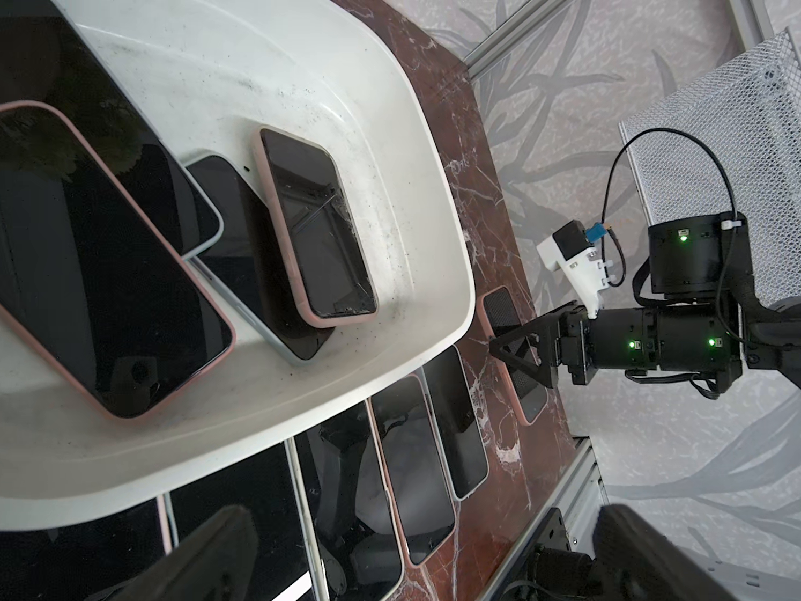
The approach-axis offset between the TCP and the pink-cased phone at x=26, y=103 is 14.0cm.
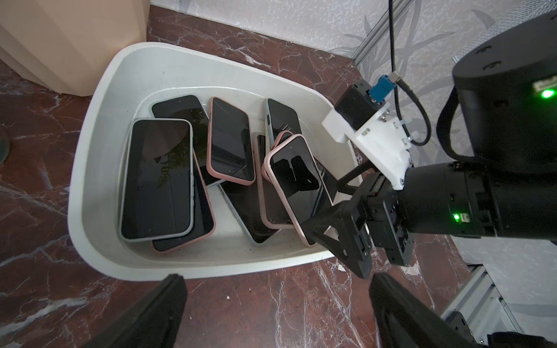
The approach-axis offset between the TCP and the white storage box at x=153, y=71 is 25.2cm.
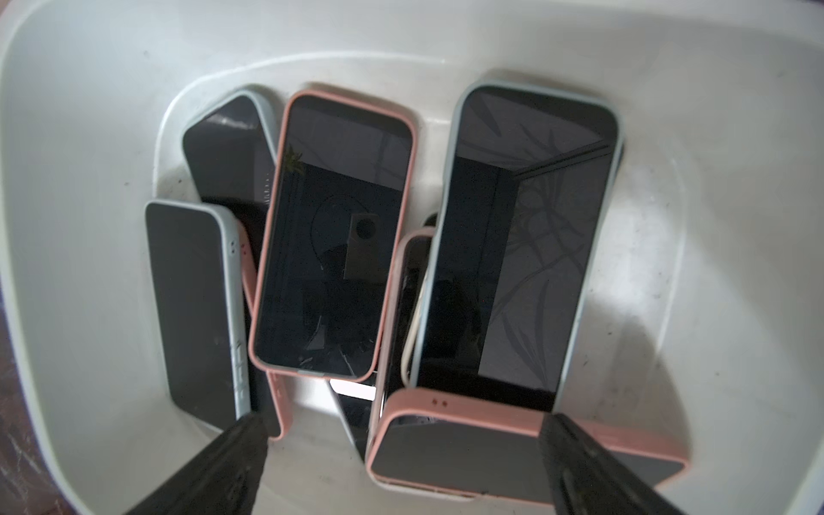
The approach-axis offset between the TCP and the pink-cased phone at x=336, y=97 is 11.4cm.
